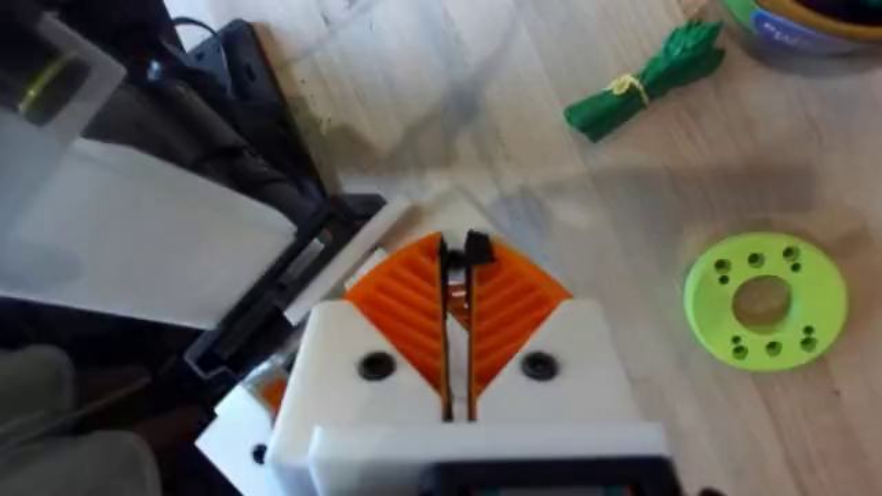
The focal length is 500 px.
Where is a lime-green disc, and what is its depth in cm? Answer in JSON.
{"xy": [765, 299], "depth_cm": 33.9}
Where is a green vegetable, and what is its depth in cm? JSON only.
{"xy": [648, 76], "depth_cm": 32.7}
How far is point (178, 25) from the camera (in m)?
0.455
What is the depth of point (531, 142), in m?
0.375
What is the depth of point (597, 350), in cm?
13.4
